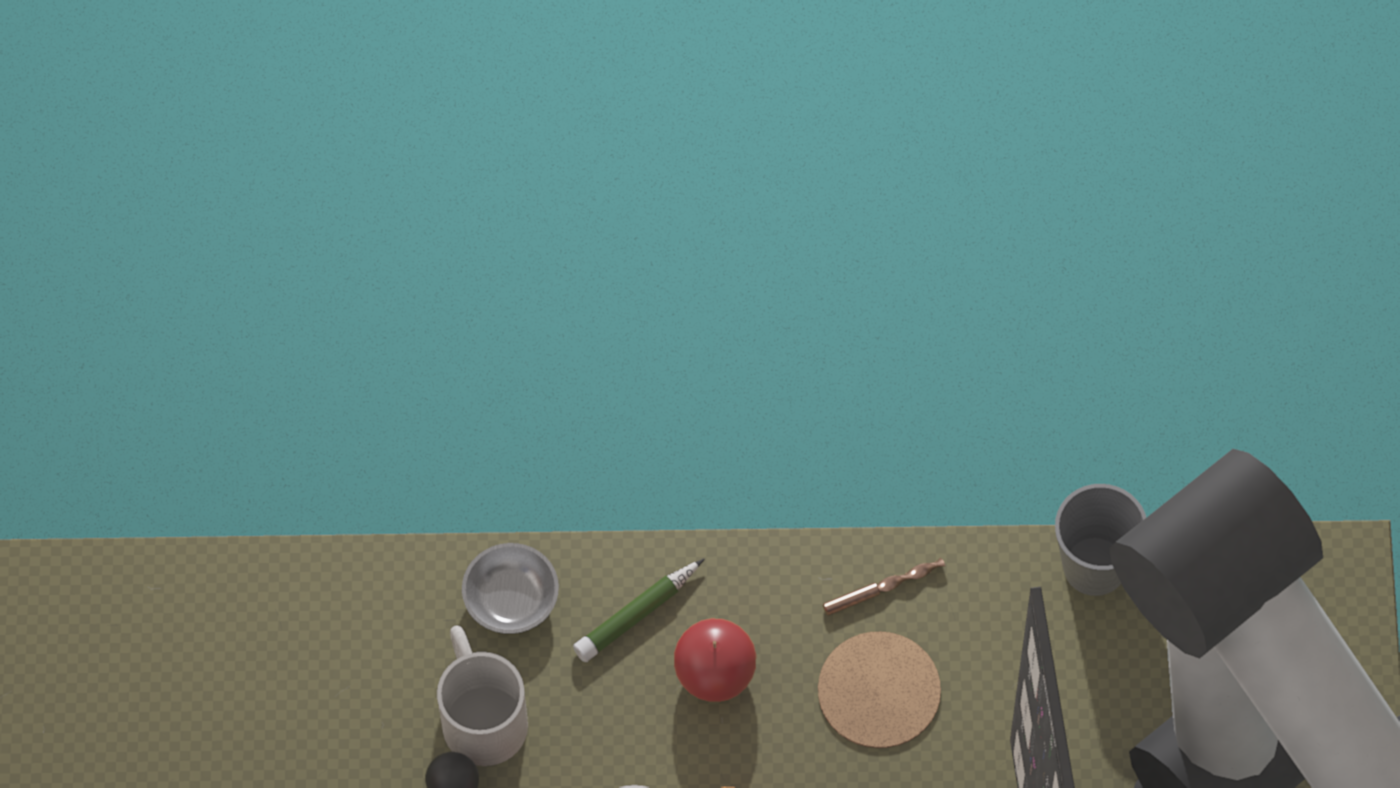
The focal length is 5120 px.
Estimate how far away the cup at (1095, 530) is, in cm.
418.1
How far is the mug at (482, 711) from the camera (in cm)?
412.3
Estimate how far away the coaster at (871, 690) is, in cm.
410.4
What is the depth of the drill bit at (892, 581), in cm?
416.7
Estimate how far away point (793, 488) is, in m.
4.90
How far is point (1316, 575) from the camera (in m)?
4.13
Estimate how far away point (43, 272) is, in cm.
499.4
